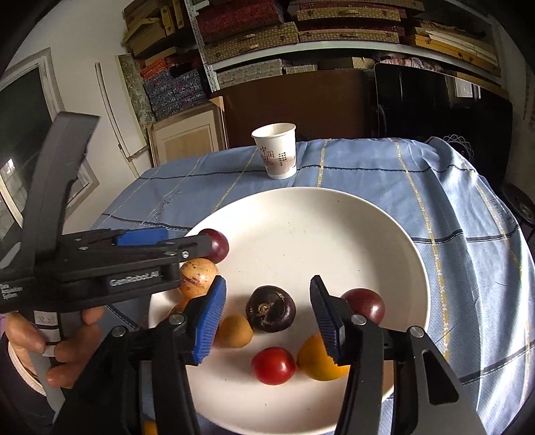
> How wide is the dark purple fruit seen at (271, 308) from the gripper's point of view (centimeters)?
Roughly 4 cm.
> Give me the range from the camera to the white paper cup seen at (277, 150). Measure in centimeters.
Roughly 31 cm.
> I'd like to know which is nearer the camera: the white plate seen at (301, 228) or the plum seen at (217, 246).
The plum.
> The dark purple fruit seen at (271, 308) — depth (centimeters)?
Roughly 15 cm.
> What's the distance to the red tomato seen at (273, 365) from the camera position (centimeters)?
Roughly 12 cm.
